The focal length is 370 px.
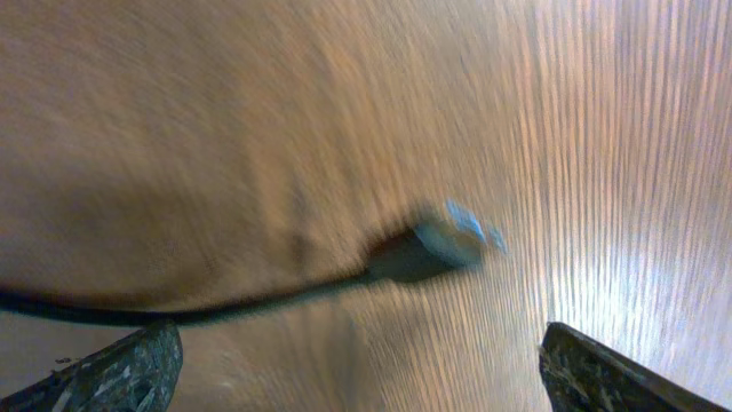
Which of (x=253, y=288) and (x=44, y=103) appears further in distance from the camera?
(x=253, y=288)

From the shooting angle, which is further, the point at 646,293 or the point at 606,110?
the point at 646,293

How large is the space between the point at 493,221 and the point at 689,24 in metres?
0.08

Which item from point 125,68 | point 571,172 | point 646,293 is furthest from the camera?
point 646,293

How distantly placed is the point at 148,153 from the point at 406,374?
0.13 m

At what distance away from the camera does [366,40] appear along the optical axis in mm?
105

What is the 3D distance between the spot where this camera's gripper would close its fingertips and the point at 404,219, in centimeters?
4.7

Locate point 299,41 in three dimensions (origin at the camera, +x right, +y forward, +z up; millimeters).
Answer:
(-18, 103, 46)

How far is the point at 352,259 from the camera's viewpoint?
0.13 m

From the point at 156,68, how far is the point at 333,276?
8.5cm

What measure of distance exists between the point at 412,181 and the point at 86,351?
5.35 inches

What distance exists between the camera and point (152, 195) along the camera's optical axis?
11.6 cm

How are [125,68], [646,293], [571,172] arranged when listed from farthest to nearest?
[646,293]
[571,172]
[125,68]

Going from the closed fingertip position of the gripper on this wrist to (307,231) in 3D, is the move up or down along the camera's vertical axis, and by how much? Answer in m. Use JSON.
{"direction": "up", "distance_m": 0.026}

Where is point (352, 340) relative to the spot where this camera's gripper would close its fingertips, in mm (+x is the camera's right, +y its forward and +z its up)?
(-4, 51, -18)

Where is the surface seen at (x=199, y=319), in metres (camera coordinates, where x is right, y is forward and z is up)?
(-0.060, 0.135, -0.042)

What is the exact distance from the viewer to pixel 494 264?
0.14m

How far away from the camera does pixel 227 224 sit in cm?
12.2

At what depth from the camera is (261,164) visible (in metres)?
0.12

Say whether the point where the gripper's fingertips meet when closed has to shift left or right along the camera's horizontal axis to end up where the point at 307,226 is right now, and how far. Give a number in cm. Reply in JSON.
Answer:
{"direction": "left", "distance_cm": 1.8}

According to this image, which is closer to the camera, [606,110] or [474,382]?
[606,110]

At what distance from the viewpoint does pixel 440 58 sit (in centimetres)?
10.8

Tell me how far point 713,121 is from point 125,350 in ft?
0.59

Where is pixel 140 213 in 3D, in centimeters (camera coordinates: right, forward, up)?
(-7.1, 11.8, -0.3)

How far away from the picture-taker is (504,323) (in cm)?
14.9

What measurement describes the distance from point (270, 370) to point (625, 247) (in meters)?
0.15

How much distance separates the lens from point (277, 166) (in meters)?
0.12
